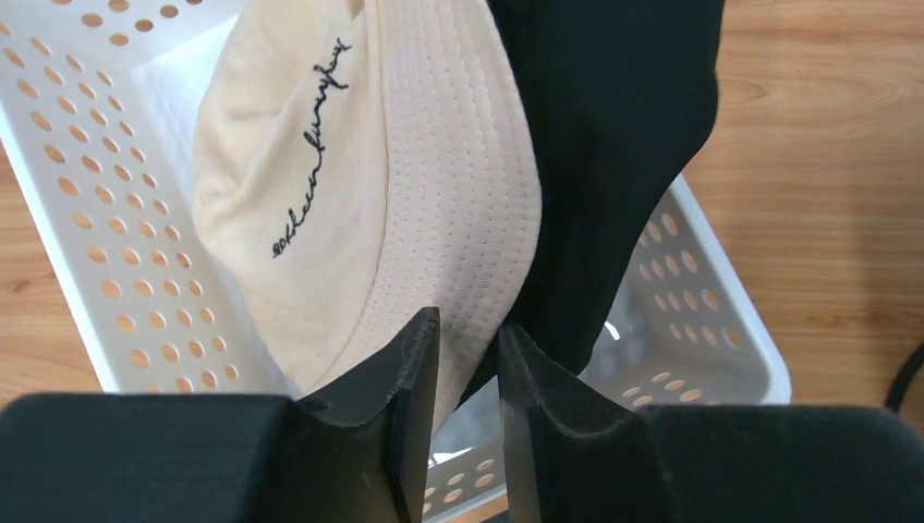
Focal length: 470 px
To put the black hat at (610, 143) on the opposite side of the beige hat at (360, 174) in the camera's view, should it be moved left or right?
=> left
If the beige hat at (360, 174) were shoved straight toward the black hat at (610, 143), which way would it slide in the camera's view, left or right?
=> right
